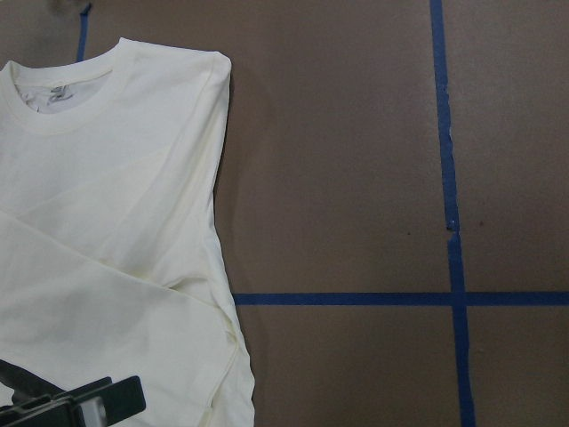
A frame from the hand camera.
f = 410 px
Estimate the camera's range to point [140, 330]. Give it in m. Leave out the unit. 0.379
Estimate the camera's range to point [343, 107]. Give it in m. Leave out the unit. 0.376
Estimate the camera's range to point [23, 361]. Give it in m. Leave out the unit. 0.412
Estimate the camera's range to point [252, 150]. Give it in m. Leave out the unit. 0.395
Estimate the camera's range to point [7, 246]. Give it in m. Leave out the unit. 0.457
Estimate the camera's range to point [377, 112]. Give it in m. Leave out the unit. 0.365
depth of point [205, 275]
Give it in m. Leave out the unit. 0.375
